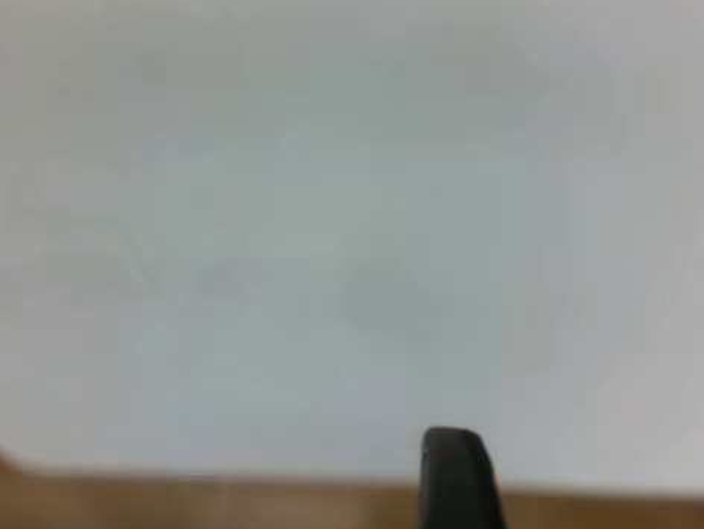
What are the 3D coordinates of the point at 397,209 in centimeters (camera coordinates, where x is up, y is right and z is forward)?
(2.8, 2.3, 46.5)

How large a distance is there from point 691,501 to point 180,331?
0.834ft

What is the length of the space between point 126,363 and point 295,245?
0.333 ft

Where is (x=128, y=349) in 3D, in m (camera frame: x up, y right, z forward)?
(-0.042, -0.109, 0.442)

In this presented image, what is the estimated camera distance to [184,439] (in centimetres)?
43.3

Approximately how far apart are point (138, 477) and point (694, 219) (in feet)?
0.994

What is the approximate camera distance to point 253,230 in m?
0.458

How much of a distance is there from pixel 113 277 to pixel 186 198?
5.4 cm

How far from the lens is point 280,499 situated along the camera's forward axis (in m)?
0.427

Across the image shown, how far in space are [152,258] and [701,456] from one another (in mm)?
282

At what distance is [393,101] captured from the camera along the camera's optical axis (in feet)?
1.560

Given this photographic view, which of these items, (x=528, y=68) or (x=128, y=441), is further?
(x=528, y=68)

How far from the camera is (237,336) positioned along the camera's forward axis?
0.446 meters

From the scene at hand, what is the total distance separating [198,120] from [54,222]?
0.089m

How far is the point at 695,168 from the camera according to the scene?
18.89 inches

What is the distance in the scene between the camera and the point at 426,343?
452 mm

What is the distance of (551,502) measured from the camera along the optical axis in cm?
43.7

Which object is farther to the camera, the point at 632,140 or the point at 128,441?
the point at 632,140

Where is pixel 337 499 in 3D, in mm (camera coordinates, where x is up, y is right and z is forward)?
(-110, -7, 429)

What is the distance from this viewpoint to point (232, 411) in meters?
0.438
